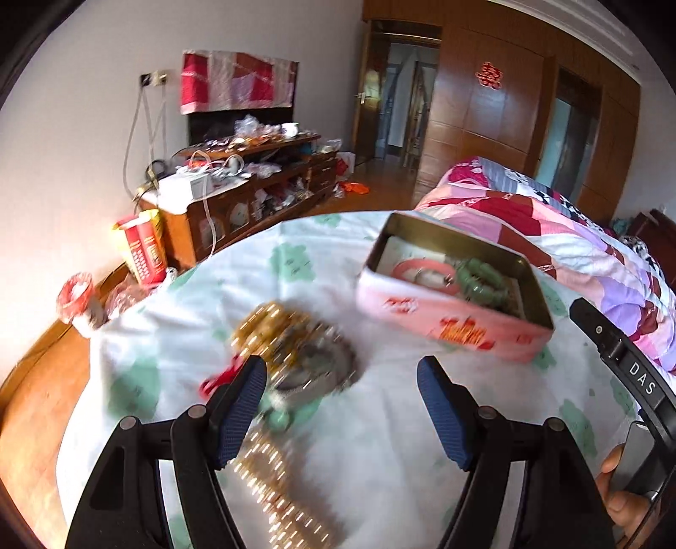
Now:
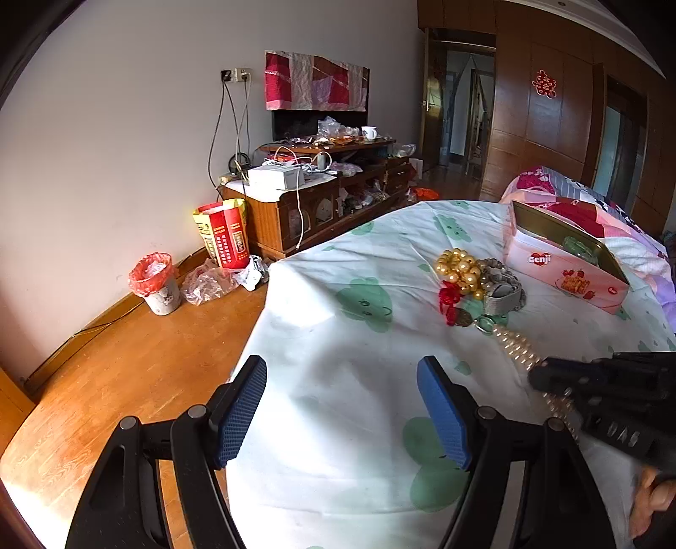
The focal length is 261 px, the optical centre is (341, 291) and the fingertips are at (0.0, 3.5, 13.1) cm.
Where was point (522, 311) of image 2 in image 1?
[349, 393]
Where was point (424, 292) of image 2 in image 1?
[203, 374]
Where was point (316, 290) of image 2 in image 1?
[102, 375]
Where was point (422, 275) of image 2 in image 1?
[211, 349]
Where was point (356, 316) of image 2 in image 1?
[119, 411]
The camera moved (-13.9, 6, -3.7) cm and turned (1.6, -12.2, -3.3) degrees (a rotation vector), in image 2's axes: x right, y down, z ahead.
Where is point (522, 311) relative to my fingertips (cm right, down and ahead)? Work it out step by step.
Same point in image 1: (349, 393)
Lens distortion: too large to triangulate
Depth ~ 20.7 cm
Right of the camera ~ 17.6 cm
Down from the camera ~ 2.0 cm
Offset = (right, down, depth) - fingertips = (17.6, 2.0, 20.7) - (0.0, 3.5, 13.1) = (17.6, -1.5, 7.6) cm
Would the fingertips close on that exact spot? no
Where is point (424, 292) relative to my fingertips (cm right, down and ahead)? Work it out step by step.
Same point in image 1: (203, 374)
Lens distortion: too large to triangulate
Depth ~ 21.8 cm
Right of the camera ~ 7.3 cm
Down from the camera ~ 0.1 cm
Offset = (right, down, depth) - fingertips = (7.3, 0.1, 21.8) - (0.0, 3.5, 13.1) = (7.3, -3.4, 8.7) cm
Would the fingertips close on that exact spot? no
